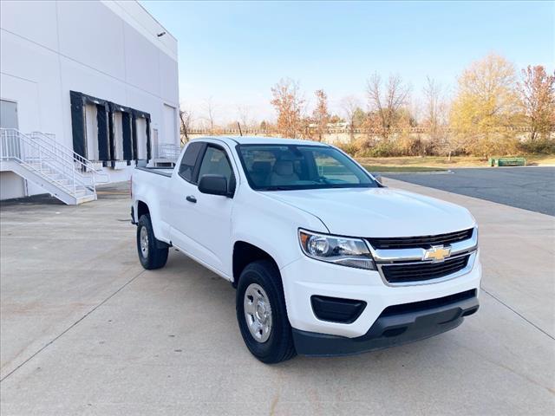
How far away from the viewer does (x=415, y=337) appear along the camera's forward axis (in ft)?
9.93

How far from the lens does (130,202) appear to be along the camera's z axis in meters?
14.4

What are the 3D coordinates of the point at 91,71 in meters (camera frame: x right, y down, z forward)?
(-8.99, -6.60, 20.47)

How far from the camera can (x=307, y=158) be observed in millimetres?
4727

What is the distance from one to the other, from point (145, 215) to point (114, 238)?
8.68 ft

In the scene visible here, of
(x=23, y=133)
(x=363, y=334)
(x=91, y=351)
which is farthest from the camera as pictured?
(x=23, y=133)

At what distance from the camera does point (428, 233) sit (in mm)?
3004

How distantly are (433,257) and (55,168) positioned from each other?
50.2 feet

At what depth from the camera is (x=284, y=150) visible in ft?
15.1

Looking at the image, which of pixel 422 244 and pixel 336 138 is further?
pixel 336 138

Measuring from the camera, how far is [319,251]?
2900 mm

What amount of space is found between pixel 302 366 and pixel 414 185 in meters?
18.8

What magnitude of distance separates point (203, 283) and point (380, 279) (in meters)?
3.22

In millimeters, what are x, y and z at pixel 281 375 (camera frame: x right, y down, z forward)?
(30, 1300, 3281)

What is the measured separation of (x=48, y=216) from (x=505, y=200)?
14493 millimetres

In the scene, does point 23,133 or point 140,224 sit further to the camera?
point 23,133

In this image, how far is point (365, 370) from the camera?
3.39 m

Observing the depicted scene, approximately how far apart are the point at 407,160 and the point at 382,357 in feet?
159

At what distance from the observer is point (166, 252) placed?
608 cm

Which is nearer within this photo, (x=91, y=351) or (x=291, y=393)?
(x=291, y=393)

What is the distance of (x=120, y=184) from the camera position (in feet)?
73.9

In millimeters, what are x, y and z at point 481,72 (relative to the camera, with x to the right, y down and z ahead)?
(22097, -14684, 45844)

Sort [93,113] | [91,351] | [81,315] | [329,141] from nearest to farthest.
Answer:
1. [91,351]
2. [81,315]
3. [93,113]
4. [329,141]
